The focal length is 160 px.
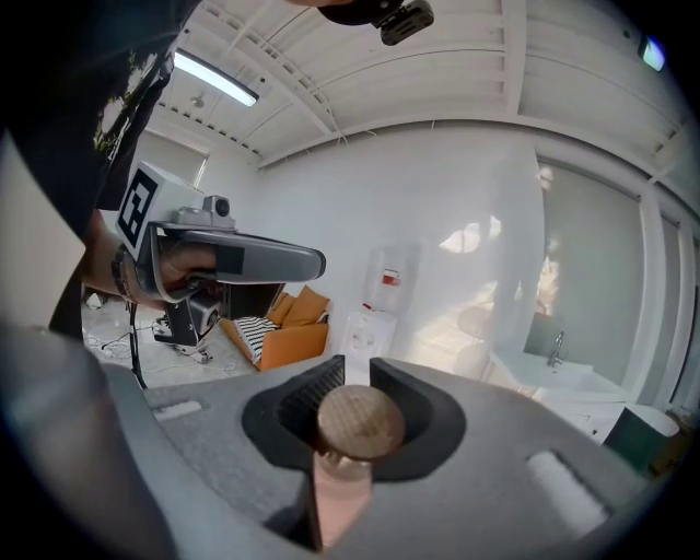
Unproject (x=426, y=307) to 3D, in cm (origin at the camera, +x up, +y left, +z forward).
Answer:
(-25.7, -58.9, 123.7)

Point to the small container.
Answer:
(358, 421)

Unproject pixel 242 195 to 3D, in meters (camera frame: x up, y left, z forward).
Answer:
(1.613, 2.203, 2.725)

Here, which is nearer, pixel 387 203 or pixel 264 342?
pixel 264 342

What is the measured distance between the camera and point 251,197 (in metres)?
2.867

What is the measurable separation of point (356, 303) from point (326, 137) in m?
2.137

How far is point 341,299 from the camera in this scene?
163.2 centimetres

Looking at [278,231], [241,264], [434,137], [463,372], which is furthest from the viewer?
[278,231]

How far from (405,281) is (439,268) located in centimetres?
29.5

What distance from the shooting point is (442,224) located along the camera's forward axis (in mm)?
1216

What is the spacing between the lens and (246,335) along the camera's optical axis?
128.8 cm

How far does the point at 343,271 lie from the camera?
64.78 inches

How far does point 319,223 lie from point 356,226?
506 millimetres

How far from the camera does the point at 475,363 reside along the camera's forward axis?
995mm

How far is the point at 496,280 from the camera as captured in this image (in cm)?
98.9

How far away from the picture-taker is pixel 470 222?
1103 millimetres

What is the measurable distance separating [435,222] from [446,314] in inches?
29.51

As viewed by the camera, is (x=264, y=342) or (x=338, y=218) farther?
(x=338, y=218)
